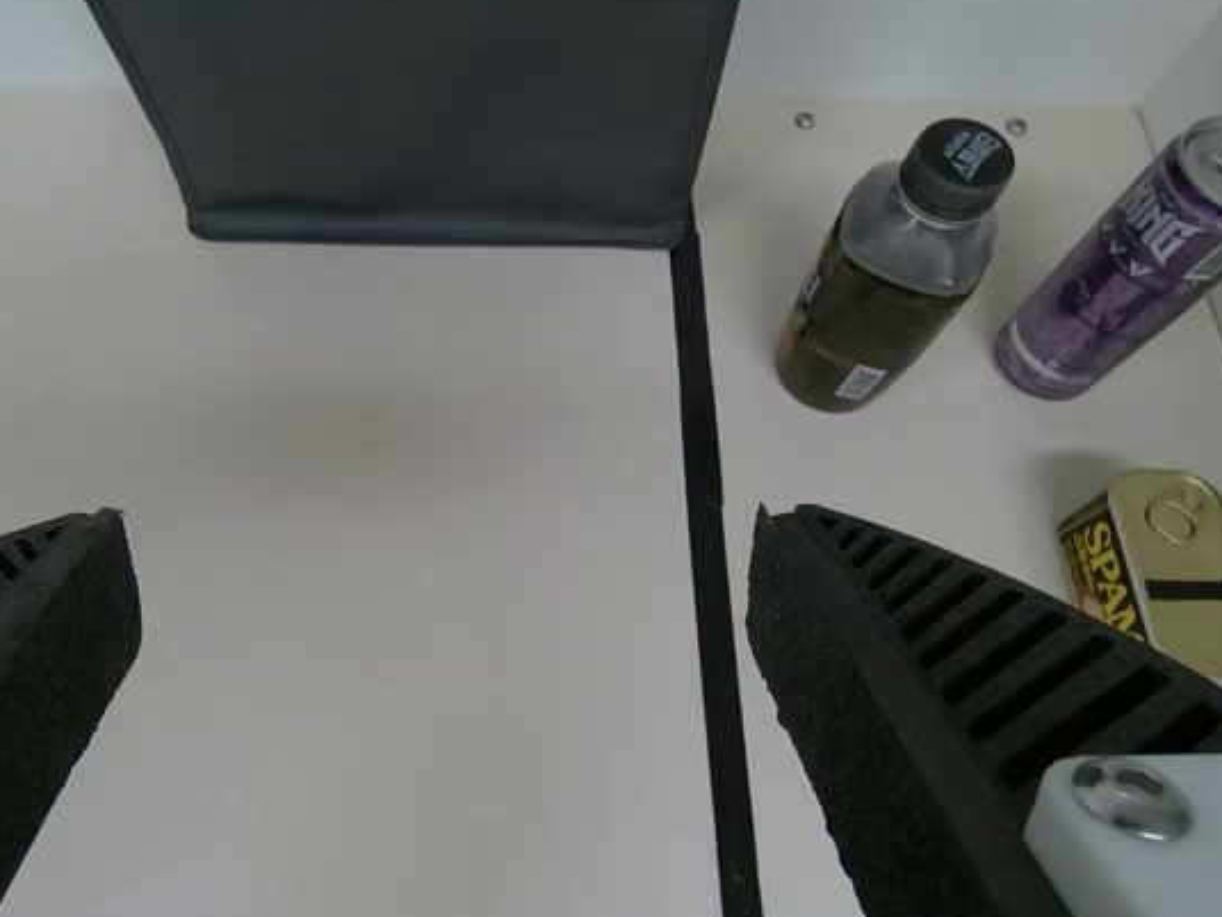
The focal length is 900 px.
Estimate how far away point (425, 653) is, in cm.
43.7
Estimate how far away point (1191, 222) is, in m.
0.38
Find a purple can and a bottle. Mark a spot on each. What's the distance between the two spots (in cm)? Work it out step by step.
Purple can: pixel (1161, 247), depth: about 39.3 cm
Bottle: pixel (908, 247), depth: about 38.2 cm
Gap across the image: about 11.8 cm
Depth gap = 39.3 - 38.2 = 1.1 cm
Distance = sqrt(gap across the image^2 + depth gap^2) = sqrt(11.8^2 + 1.1^2) = 11.9 cm
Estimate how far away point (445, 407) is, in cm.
49.5
